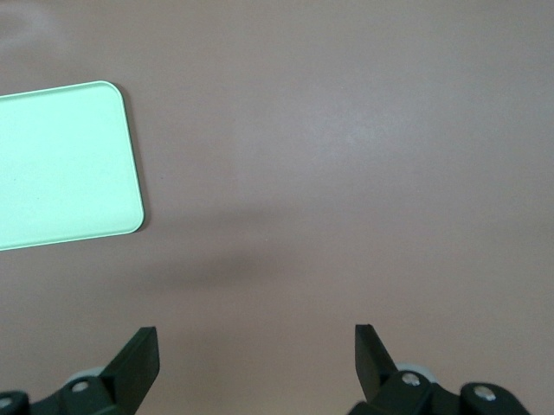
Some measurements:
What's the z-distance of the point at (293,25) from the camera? From the viewpoint of this photo, the point at (293,25) is 55.3 cm away.
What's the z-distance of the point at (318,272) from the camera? From the viewpoint of this photo, the point at (318,272) is 60.5 cm away.
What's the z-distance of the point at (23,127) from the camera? From the viewpoint of this photo, the point at (23,127) is 58.3 cm away.
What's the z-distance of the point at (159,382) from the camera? From the viewpoint of this photo, the point at (159,382) is 64.2 cm away.
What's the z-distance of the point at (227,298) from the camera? From the viewpoint of this photo, the point at (227,298) is 61.7 cm away.
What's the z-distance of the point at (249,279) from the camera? From the viewpoint of this photo, the point at (249,279) is 61.1 cm away.
